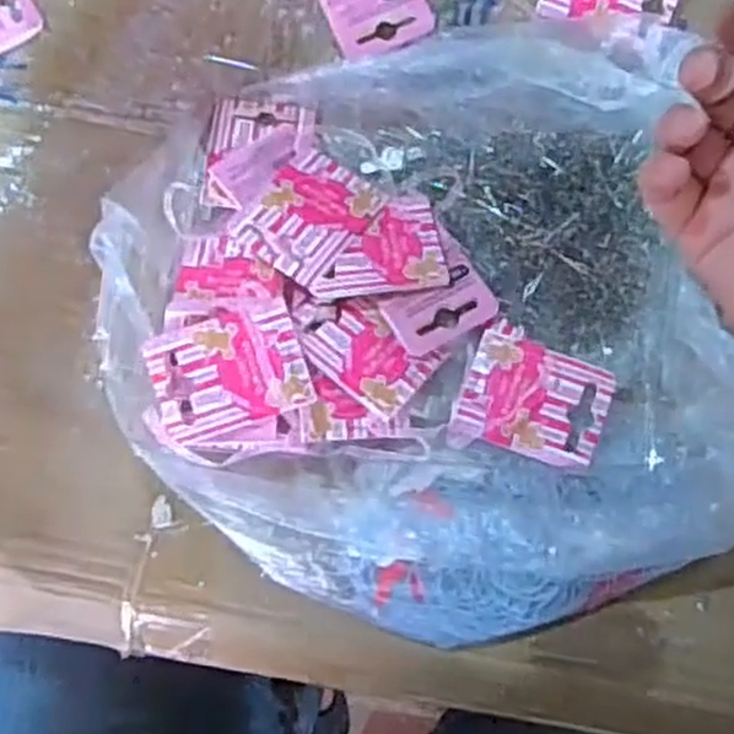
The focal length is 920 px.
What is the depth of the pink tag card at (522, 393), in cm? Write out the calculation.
Edge pixels: (464, 373), (603, 427)
True size ~ 6.2 cm
Apparent size = sqrt((603 - 464)**2 + (427 - 373)**2) = 149 px
Distance from the camera = focal length * true size / apparent size = 920 * 6.2 / 149 = 38.3 cm
